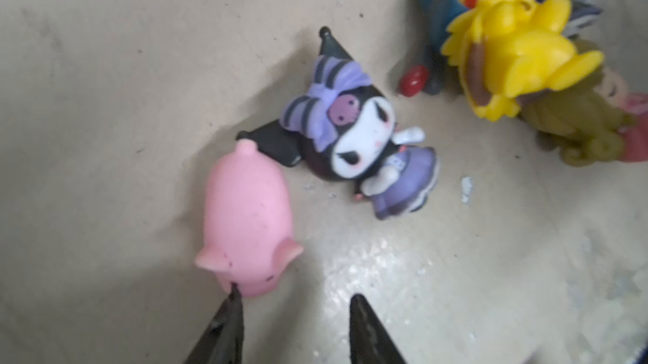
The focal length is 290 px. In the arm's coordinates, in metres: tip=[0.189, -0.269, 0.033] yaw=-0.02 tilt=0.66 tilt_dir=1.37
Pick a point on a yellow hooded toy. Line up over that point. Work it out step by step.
Yellow hooded toy: pixel (510, 51)
Where the gripper would land: (287, 294)
Error right in the image ≈ 0.066 m
Error up in the image ≈ 0.076 m
Image right, in the arm's axes = (cos(yaw), sin(yaw)) = (cos(-0.02), sin(-0.02)) = (1.000, -0.020)
Image up, in the arm's axes = (-sin(yaw), cos(yaw)) = (0.020, 1.000)
Move = error right × image right + error up × image up = 0.066 × (1.000, -0.020) + 0.076 × (0.020, 1.000) = (0.068, 0.075) m
New position = tip + move = (0.189, -0.269) + (0.068, 0.075) = (0.257, -0.194) m
Distance to move = √(0.068² + 0.075²) = 0.101 m
Lined up before the move (within 0.02 m)? 0.101 ≥ 0.02, so no
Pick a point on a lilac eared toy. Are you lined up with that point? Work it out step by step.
Lilac eared toy: pixel (332, 129)
Where the gripper would land: (287, 294)
Error right in the image ≈ 0.011 m
Error up in the image ≈ 0.054 m
Image right, in the arm's axes = (cos(yaw), sin(yaw)) = (cos(-0.02), sin(-0.02)) = (1.000, -0.020)
Image up, in the arm's axes = (-sin(yaw), cos(yaw)) = (0.020, 1.000)
Move = error right × image right + error up × image up = 0.011 × (1.000, -0.020) + 0.054 × (0.020, 1.000) = (0.012, 0.054) m
New position = tip + move = (0.189, -0.269) + (0.012, 0.054) = (0.201, -0.215) m
Distance to move = √(0.012² + 0.054²) = 0.055 m
Lined up (within 0.02 m)? 0.055 ≥ 0.02, so no
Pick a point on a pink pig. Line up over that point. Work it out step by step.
Pink pig: pixel (248, 250)
Where the gripper would land: (287, 294)
Error right in the image ≈ -0.014 m
Error up in the image ≈ 0.020 m
Image right, in the arm's axes = (cos(yaw), sin(yaw)) = (cos(-0.02), sin(-0.02)) = (1.000, -0.020)
Image up, in the arm's axes = (-sin(yaw), cos(yaw)) = (0.020, 1.000)
Move = error right × image right + error up × image up = -0.014 × (1.000, -0.020) + 0.020 × (0.020, 1.000) = (-0.014, 0.020) m
New position = tip + move = (0.189, -0.269) + (-0.014, 0.020) = (0.175, -0.249) m
Distance to move = √((-0.014)² + 0.020²) = 0.024 m
Lined up before the move (within 0.02 m)? 0.024 ≥ 0.02, so no
